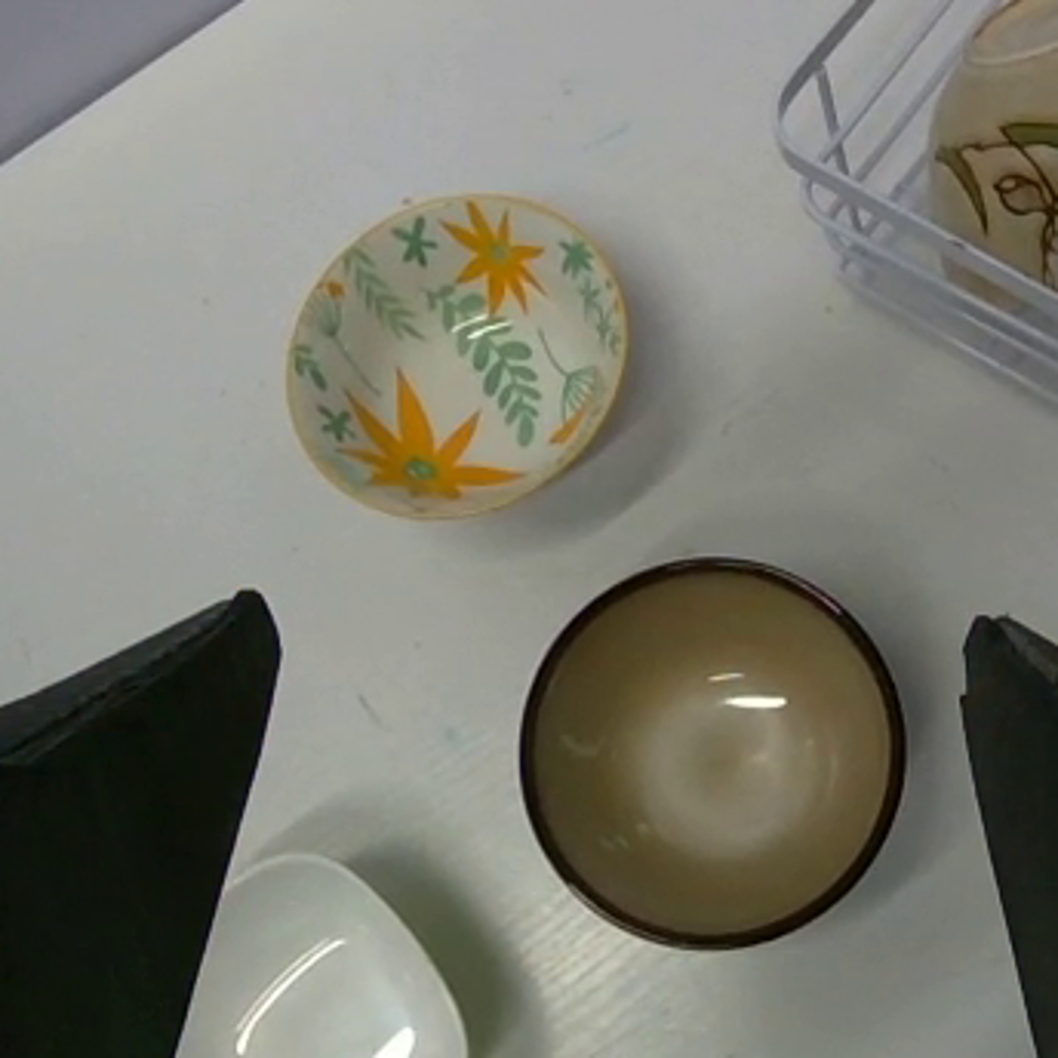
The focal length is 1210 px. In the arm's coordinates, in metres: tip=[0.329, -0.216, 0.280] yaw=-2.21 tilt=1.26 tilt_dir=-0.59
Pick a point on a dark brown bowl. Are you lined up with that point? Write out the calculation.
Dark brown bowl: at (715, 745)
Spot straight below the gripper: (759, 844)
Gap right in the picture ≈ -0.015 m
Gap up in the picture ≈ 0.031 m
Picture right, in the arm's axes = (cos(yaw), sin(yaw)) = (cos(-2.21), sin(-2.21)) = (-0.597, -0.803)
Picture up, in the arm's axes = (-sin(yaw), cos(yaw)) = (0.803, -0.597)
Move = gap right × picture right + gap up × picture up = -0.015 × (-0.597, -0.803) + 0.031 × (0.803, -0.597) = (0.034, -0.006) m
New position = tip + move = (0.329, -0.216) + (0.034, -0.006) = (0.363, -0.222) m
Length of the move = √(0.034² + (-0.006)²) = 0.035 m
Lined up (within 0.02 m)? 0.035 ≥ 0.02, so no
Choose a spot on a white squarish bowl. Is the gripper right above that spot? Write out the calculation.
White squarish bowl: at (321, 1044)
Spot straight below the gripper: (759, 844)
Gap right in the picture ≈ -0.144 m
Gap up in the picture ≈ -0.063 m
Picture right, in the arm's axes = (cos(yaw), sin(yaw)) = (cos(-2.21), sin(-2.21)) = (-0.597, -0.803)
Picture up, in the arm's axes = (-sin(yaw), cos(yaw)) = (0.803, -0.597)
Move = gap right × picture right + gap up × picture up = -0.144 × (-0.597, -0.803) + (-0.063) × (0.803, -0.597) = (0.035, 0.153) m
New position = tip + move = (0.329, -0.216) + (0.035, 0.153) = (0.364, -0.063) m
Length of the move = √(0.035² + 0.153²) = 0.157 m
Lined up (within 0.02 m)? 0.157 ≥ 0.02, so no
